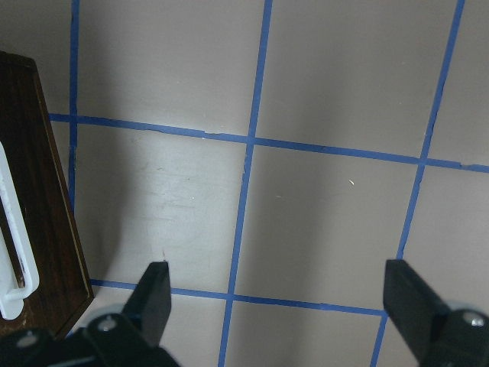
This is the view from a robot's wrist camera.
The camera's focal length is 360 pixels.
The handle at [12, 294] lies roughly 12.2 in from the fingertips.
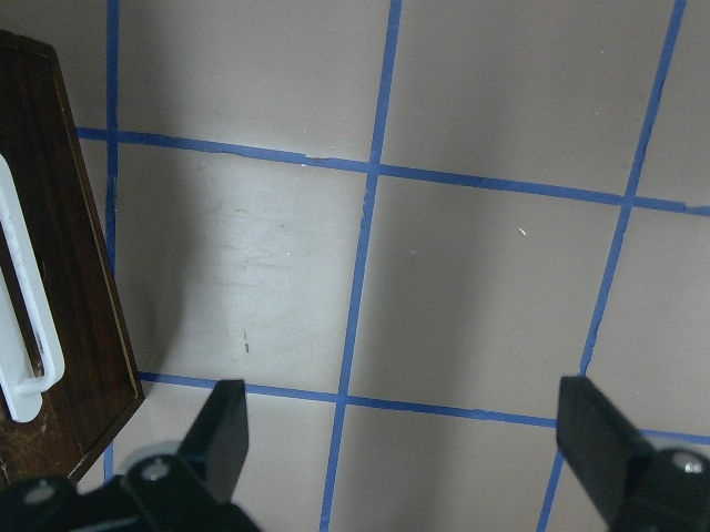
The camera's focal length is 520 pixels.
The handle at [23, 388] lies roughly 11.9 in from the fingertips.
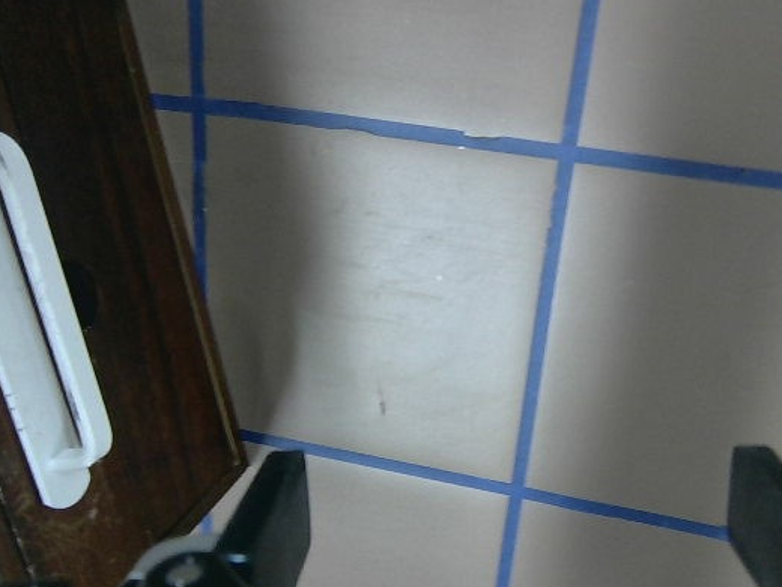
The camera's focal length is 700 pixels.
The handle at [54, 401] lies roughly 11.2 in from the fingertips.
